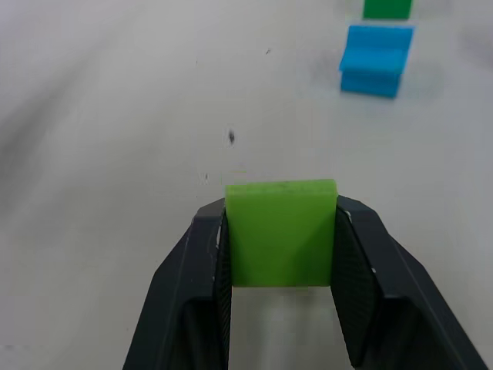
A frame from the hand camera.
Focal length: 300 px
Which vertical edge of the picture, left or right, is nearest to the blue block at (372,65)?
right
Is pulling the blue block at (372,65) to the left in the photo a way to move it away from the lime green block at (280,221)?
no
